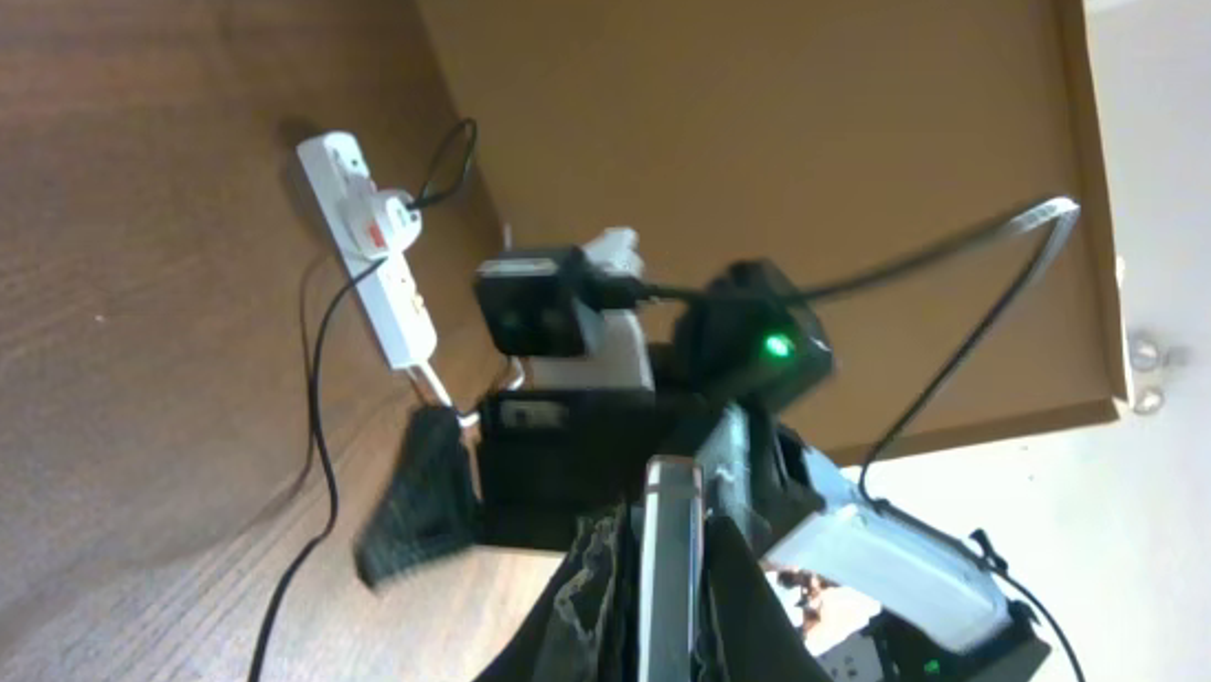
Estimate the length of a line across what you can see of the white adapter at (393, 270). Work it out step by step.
Real size ≈ 20.3 cm
Endpoints: (335, 133), (429, 354)
Size in pixels = √((429 − 335)² + (354 − 133)²) = 240 px
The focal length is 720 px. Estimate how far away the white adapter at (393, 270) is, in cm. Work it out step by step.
Distance = focal length × real size ÷ size in pixels = 720 × 20.3 ÷ 240 = 60.9 cm
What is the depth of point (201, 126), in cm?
47.0
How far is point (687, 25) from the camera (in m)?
0.895
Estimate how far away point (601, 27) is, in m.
0.904
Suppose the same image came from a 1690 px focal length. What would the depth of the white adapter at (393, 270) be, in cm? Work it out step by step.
Distance = focal length × real size ÷ size in pixels = 1690 × 20.3 ÷ 240 = 142.9 cm
